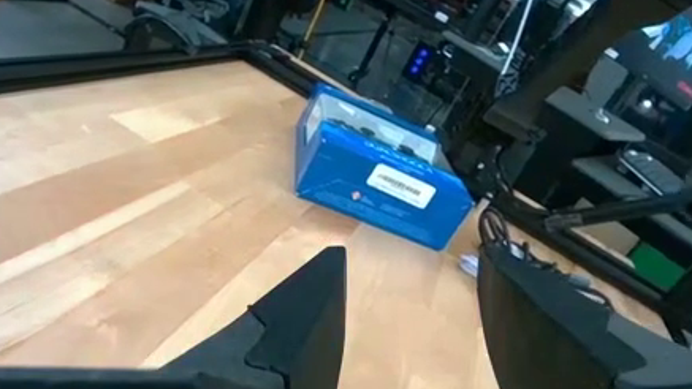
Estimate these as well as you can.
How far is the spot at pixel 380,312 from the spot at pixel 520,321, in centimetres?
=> Somewhere around 33.9 cm.
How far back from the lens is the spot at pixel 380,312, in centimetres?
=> About 41.1 cm from the camera.
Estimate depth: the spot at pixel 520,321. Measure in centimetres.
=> Depth: 8.0 cm.
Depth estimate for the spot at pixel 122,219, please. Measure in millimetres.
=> Around 358 mm.
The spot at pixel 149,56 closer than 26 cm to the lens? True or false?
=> False.
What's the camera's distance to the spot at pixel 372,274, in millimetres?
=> Somewhere near 453 mm.
